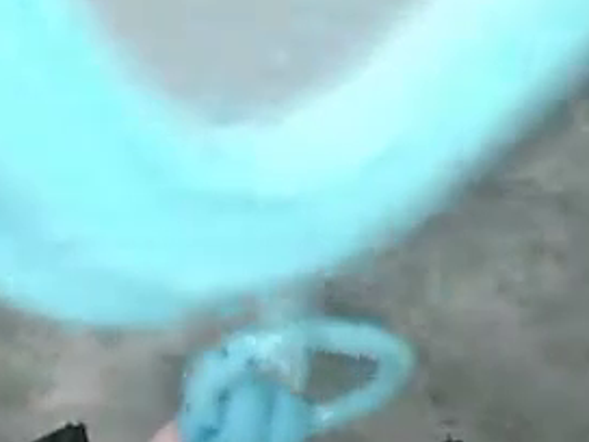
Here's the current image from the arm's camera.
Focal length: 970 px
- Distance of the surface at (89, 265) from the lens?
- 13.1 cm
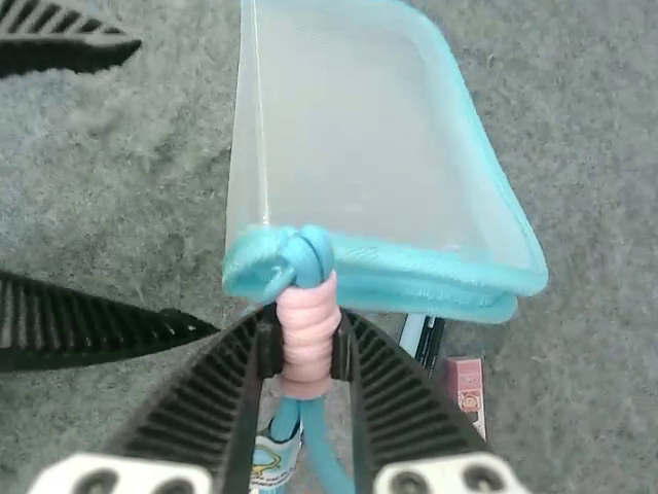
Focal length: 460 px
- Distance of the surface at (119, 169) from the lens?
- 26.4 cm
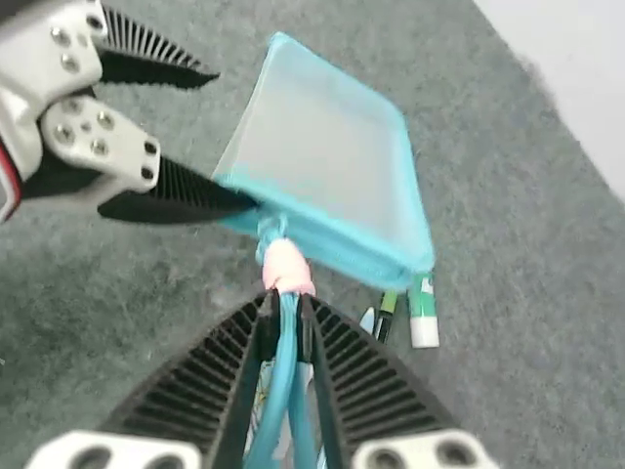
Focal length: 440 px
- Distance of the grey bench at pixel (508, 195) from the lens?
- 40.4 cm
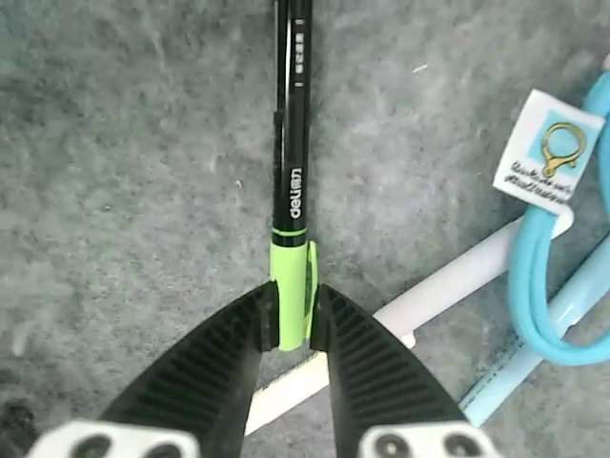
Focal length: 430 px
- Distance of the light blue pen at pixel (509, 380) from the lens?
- 15.9 cm
